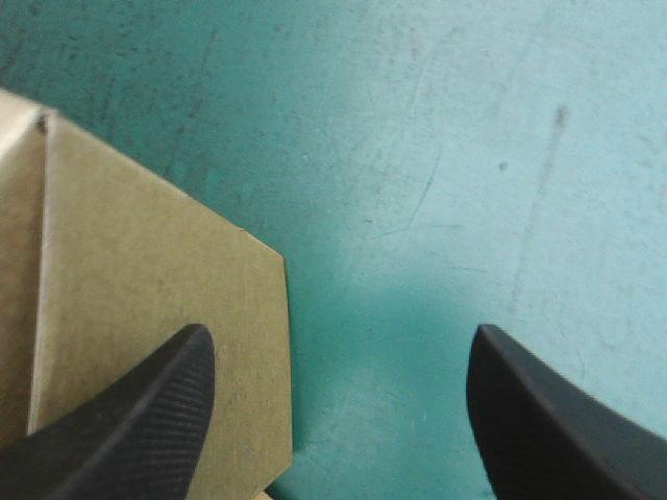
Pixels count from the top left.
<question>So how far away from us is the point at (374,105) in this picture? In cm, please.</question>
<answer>28 cm.</answer>
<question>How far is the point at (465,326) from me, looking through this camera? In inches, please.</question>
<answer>10 in.</answer>
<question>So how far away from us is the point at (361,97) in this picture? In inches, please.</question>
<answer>11 in.</answer>
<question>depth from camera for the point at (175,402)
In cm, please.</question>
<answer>10 cm.</answer>
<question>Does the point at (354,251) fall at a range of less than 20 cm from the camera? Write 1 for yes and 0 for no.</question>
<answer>0</answer>
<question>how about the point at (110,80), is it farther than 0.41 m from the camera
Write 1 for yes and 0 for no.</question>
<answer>0</answer>
